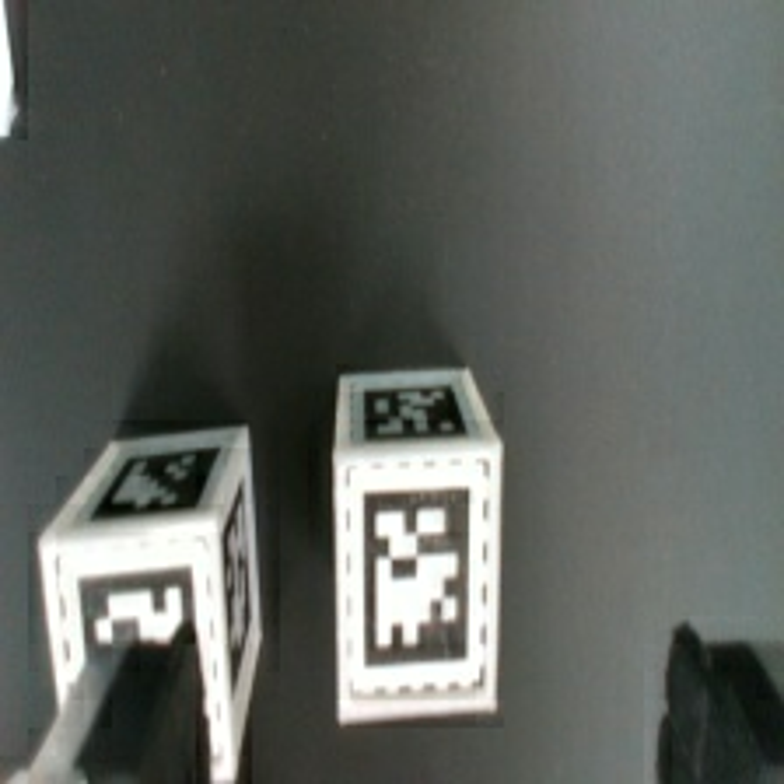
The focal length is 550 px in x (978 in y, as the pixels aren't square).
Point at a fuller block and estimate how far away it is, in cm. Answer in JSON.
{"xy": [418, 456], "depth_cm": 9.8}
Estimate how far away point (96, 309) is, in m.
0.120
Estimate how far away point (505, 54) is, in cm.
11.9
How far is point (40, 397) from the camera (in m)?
0.121
